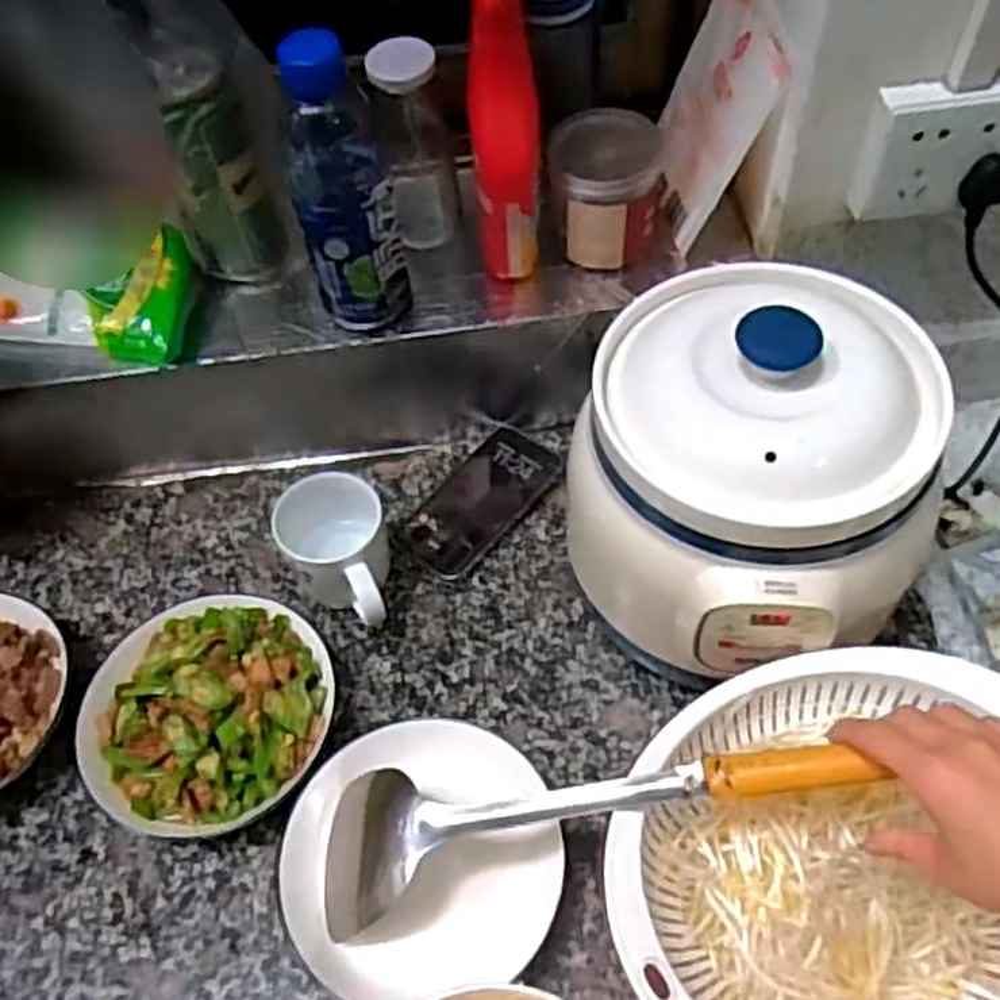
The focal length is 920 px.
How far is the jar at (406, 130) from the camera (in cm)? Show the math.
Endpoints: (395, 36), (434, 248)
Real size ≈ 16.5 cm
Size in the image = √((434 - 395)² + (248 - 36)²) = 216 px
Depth = focal length × real size / size in the image = 920 × 16.5 / 216 = 70.3 cm
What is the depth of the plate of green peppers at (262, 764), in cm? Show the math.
Endpoints: (77, 717), (332, 717)
Real size ≈ 17.9 cm
Size in the image = 332 - 77 = 255 px
Depth = focal length × real size / size in the image = 920 × 17.9 / 255 = 64.6 cm
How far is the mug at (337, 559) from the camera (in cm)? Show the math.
Endpoints: (332, 471), (332, 609)
Real size ≈ 10.4 cm
Size in the image = 609 - 471 = 138 px
Depth = focal length × real size / size in the image = 920 × 10.4 / 138 = 69.3 cm
